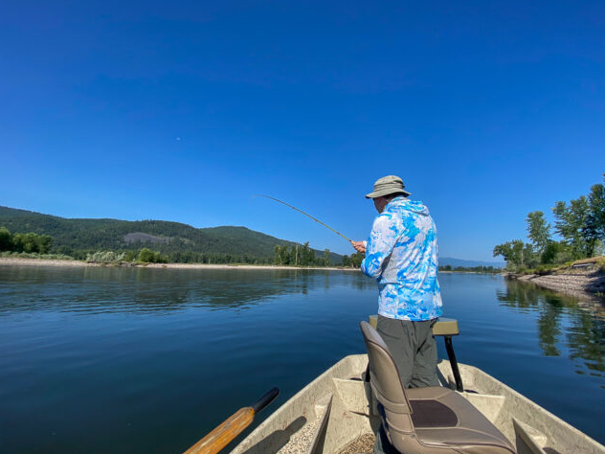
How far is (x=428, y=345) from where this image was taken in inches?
121

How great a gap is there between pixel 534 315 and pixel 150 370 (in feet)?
64.9

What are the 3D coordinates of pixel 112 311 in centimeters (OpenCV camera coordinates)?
(-967, 436, 1466)

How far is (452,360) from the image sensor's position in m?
4.63

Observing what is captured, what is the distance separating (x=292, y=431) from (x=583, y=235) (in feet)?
244

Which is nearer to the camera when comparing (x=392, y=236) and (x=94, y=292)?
(x=392, y=236)

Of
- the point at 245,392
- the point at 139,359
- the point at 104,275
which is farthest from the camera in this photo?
the point at 104,275

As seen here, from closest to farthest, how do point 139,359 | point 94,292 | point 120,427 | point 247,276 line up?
point 120,427, point 139,359, point 94,292, point 247,276

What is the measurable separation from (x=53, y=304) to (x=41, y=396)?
13961 mm

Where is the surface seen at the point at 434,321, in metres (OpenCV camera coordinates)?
(1.41, 1.01, 3.00)

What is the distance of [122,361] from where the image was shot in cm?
769

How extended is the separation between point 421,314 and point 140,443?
4480 millimetres

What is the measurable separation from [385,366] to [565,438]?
9.29 feet

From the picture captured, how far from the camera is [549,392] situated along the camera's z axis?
6301mm

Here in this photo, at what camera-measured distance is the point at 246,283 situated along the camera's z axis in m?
35.1

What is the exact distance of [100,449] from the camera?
4.08 m

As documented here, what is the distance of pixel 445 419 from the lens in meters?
2.38

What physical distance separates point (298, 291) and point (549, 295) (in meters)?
25.6

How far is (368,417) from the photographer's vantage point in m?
4.41

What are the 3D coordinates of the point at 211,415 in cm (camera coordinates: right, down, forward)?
(-163, 337, 508)

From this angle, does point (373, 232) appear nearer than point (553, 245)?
Yes

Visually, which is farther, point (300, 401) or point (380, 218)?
point (300, 401)

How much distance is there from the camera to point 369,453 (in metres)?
3.65
